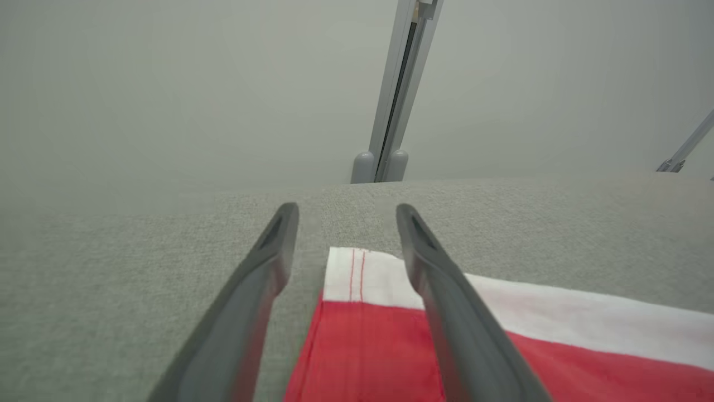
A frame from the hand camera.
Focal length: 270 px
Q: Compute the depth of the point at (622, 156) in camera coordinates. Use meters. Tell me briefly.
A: The camera is separated from the point at (622, 156) by 0.73 meters.
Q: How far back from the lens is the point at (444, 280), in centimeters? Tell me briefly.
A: From where the picture was taken, the point at (444, 280) is about 7 centimeters away.
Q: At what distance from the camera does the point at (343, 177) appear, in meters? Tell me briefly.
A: The distance from the camera to the point at (343, 177) is 0.53 meters.
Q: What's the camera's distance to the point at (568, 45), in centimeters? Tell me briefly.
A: The camera is separated from the point at (568, 45) by 49 centimeters.
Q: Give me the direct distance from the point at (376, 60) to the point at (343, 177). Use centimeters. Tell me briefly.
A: As the crow flies, the point at (376, 60) to the point at (343, 177) is 22 centimeters.
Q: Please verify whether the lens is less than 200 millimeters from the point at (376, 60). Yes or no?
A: no
